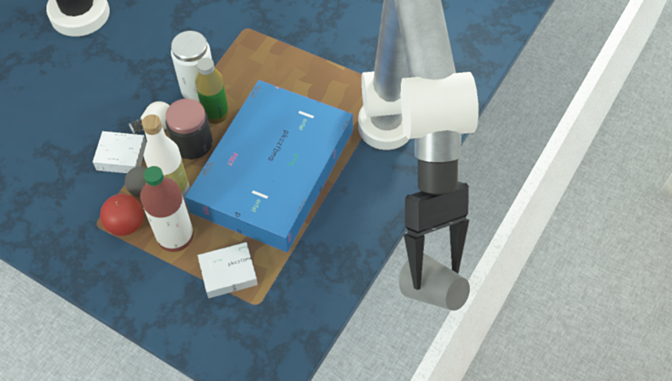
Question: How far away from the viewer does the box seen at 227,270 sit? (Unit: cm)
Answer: 146

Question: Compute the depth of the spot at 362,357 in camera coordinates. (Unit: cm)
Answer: 214

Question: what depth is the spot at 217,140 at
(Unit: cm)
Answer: 163

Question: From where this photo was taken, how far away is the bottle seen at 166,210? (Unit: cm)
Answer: 138

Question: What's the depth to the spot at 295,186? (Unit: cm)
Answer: 151

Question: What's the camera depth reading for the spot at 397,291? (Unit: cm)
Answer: 223

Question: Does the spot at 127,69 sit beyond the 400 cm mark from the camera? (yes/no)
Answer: no

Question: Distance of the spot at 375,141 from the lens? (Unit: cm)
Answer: 160

